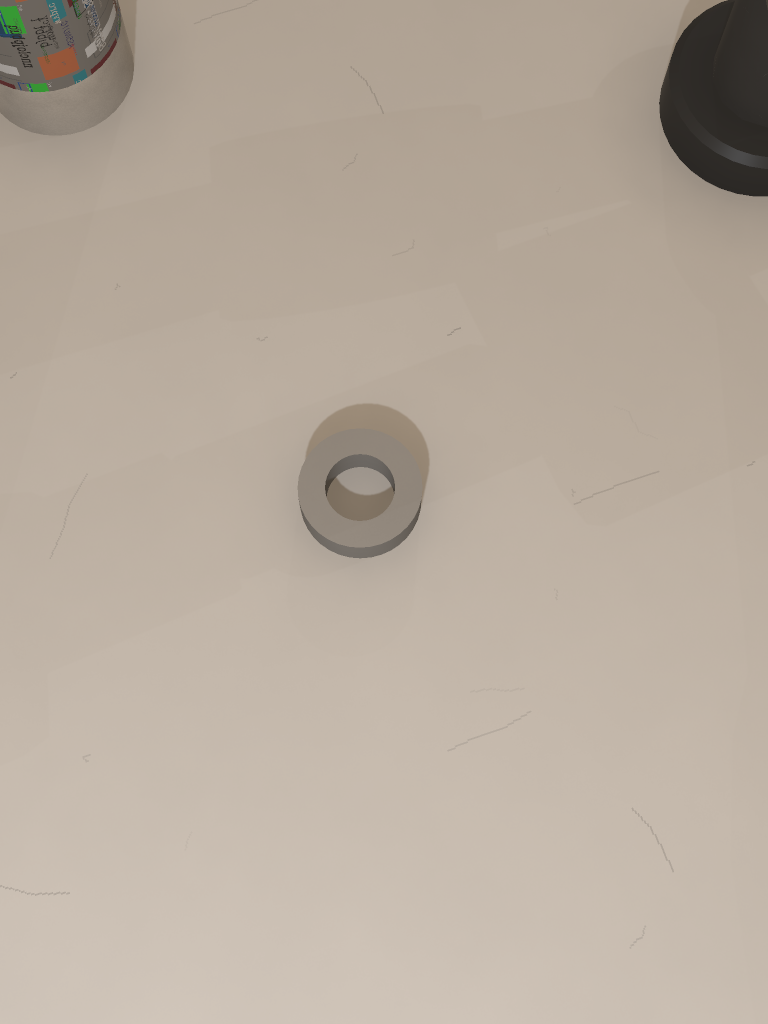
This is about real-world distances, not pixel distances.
The vector from the spot at 155,954 to the spot at 170,771 has a length of 78 mm.
The 3D distance between the spot at 570,522 and the spot at 688,137 comes to 199 mm.
The camera sees the spot at 546,938 at a depth of 651 mm.
The spot at 45,763 and the spot at 746,0 sit about 459 mm from each other.
